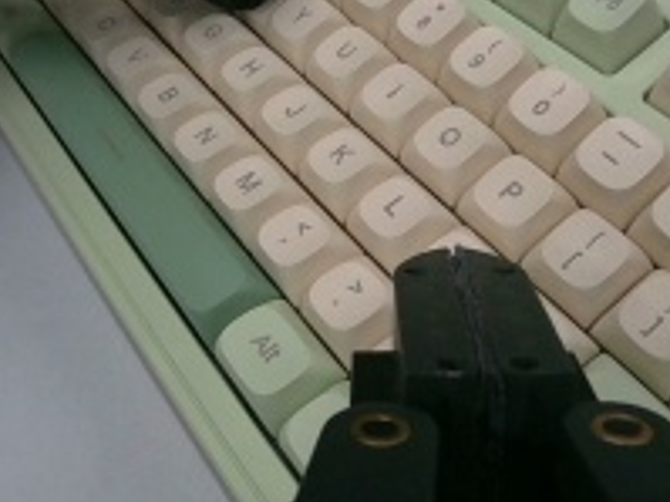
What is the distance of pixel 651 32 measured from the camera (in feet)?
0.505

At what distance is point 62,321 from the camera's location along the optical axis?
190mm

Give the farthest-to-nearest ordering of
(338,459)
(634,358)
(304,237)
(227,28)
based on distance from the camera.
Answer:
(227,28) → (304,237) → (634,358) → (338,459)

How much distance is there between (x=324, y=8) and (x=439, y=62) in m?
0.036

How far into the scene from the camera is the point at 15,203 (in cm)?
21.6

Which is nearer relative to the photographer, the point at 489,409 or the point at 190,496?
the point at 489,409

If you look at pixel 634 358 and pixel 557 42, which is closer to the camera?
pixel 634 358

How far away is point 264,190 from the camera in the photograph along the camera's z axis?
159 mm

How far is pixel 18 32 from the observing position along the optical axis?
21.3 cm

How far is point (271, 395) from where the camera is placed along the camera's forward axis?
13.4cm

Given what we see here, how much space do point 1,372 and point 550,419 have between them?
0.155 metres

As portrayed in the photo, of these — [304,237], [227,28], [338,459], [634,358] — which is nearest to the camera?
[338,459]

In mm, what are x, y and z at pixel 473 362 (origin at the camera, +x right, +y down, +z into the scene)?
(14, 11, 73)

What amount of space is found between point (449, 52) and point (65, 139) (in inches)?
3.80

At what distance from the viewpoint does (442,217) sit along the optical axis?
0.145 m

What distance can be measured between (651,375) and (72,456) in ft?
0.411

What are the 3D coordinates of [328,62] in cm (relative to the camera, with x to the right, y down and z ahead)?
(-0.1, -4.4, 17.3)

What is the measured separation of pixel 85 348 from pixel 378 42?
0.102 m

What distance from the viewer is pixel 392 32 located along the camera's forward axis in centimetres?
17.3

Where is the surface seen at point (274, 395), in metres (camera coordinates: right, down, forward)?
(-0.011, 0.026, 0.134)

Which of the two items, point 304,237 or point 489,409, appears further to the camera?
point 304,237

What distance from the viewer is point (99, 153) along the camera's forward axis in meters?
0.179

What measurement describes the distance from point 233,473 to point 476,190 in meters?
0.071
